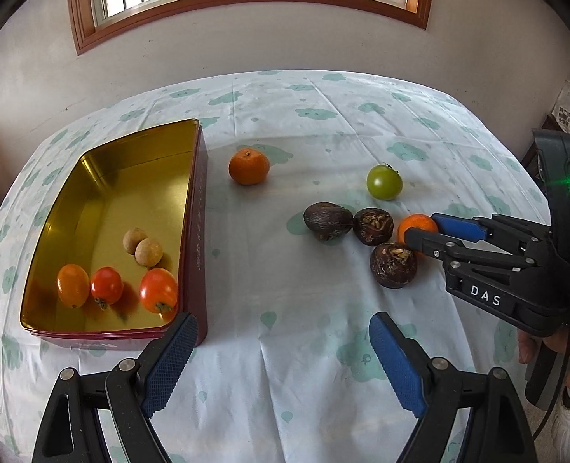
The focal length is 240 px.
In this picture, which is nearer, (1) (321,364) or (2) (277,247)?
(1) (321,364)

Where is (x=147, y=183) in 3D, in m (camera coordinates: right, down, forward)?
(-0.164, -0.060, 0.248)

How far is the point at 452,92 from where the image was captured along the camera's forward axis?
90.2 cm

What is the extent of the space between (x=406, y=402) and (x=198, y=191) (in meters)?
0.207

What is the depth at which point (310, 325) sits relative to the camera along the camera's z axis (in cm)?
16.1

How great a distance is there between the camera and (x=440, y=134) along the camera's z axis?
35.7 centimetres

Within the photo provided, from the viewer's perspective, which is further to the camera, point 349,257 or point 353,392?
point 349,257

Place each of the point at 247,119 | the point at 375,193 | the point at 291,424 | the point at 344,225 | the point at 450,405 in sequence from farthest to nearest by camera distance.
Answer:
the point at 247,119 > the point at 375,193 > the point at 344,225 > the point at 291,424 > the point at 450,405

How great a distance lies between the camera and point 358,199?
0.237 meters

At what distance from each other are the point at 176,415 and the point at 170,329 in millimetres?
93

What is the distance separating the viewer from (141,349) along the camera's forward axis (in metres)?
0.139

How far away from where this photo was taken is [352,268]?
190 mm

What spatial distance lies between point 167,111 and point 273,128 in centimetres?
22.6

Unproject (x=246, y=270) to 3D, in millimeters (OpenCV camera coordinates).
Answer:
(-30, 31, 186)

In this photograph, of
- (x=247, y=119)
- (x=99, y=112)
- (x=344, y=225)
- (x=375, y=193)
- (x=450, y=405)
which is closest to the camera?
(x=450, y=405)

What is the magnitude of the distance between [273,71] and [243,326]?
0.576m

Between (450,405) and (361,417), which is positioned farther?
(361,417)

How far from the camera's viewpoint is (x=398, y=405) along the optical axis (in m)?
0.124

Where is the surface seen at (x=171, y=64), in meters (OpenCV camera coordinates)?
(-0.468, -0.714, 0.741)

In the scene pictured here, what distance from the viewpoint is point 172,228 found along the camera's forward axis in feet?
0.690

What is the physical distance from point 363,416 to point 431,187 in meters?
0.265

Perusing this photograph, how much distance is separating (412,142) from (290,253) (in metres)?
0.280

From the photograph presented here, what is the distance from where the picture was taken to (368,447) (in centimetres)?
10.5
